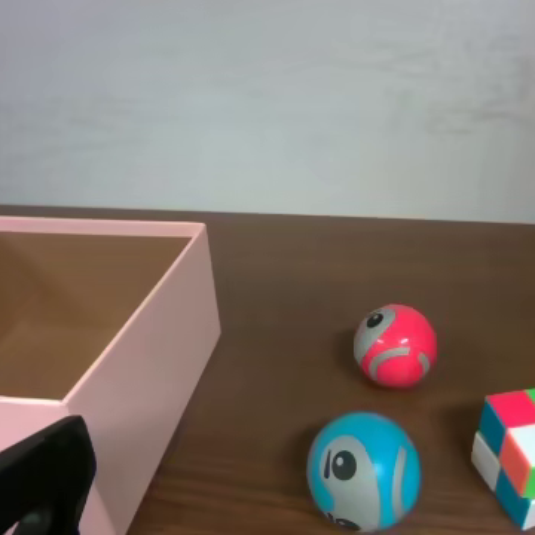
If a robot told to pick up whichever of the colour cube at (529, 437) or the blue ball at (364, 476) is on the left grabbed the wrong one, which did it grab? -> The colour cube.
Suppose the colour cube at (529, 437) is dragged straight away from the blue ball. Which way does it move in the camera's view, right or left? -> Right.
